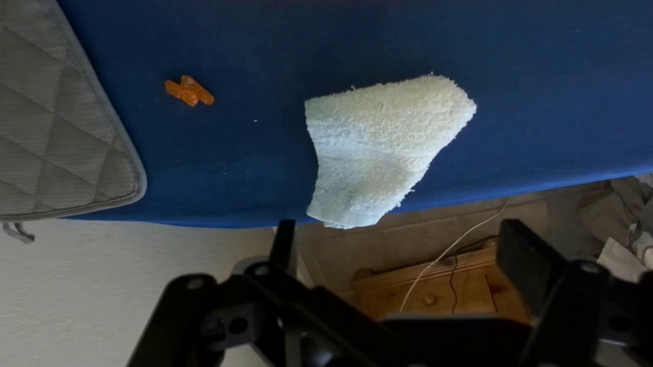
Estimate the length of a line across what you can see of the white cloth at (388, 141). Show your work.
Physical size ~ 10.0 cm
Edges: (378, 83), (399, 205)
Size in the image = sqrt((399 - 378)**2 + (205 - 83)**2) = 124 px
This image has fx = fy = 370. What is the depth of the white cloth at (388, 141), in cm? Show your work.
Depth = focal length * physical size / size in the image = 370 * 10.0 / 124 = 29.8 cm
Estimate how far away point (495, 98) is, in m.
0.292
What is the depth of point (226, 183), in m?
0.360
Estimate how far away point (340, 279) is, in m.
1.532
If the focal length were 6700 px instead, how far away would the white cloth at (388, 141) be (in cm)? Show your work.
Depth = focal length * physical size / size in the image = 6700 * 10.0 / 124 = 540.3 cm
